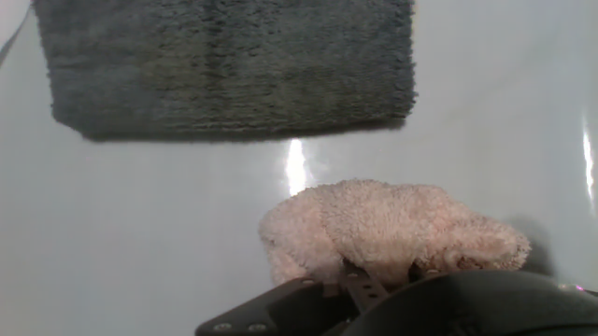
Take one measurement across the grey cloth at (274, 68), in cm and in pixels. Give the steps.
Real size ~ 20.0 cm
Edge pixels: (49, 68), (413, 68)
Apparent size = 413 - 49 = 364 px
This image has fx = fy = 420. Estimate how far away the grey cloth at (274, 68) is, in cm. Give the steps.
Distance from the camera = focal length * real size / apparent size = 420 * 20.0 / 364 = 23.1 cm
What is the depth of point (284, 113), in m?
0.236
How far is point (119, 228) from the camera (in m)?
0.249
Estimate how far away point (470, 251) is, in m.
0.140
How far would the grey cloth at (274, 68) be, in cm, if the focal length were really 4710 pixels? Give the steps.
Distance from the camera = focal length * real size / apparent size = 4710 * 20.0 / 364 = 258.8 cm
